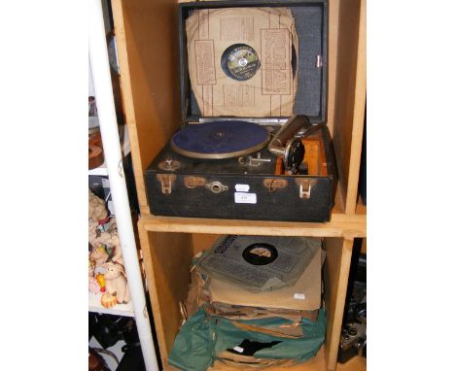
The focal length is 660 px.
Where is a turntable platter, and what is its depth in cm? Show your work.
Location: (220, 139)
Opposite edges: (171, 143), (268, 136)
Span in the image = √((268 − 171)² + (143 − 136)²) = 97 px
Real span ≈ 23.5 cm
Depth = focal length × real span ÷ span in the image = 660 × 23.5 ÷ 97 = 159.9 cm
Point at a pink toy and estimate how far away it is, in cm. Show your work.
Location: (117, 282)
Opposite edges: (109, 262), (124, 302)
Span in the image = √((124 − 109)² + (302 − 262)²) = 43 px
Real span ≈ 10.9 cm
Depth = focal length × real span ÷ span in the image = 660 × 10.9 ÷ 43 = 167.3 cm
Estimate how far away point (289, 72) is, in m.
1.749
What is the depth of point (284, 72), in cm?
175.0
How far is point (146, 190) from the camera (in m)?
1.543
